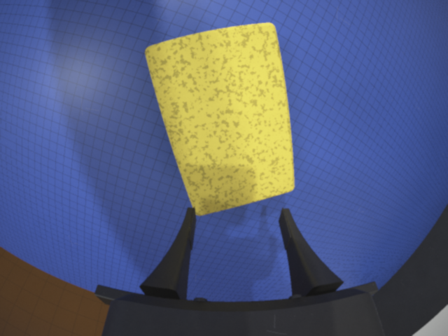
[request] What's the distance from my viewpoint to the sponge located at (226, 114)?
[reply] 113mm
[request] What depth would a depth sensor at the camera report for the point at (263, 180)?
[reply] 135mm
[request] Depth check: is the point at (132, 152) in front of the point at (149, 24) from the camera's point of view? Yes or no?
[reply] No
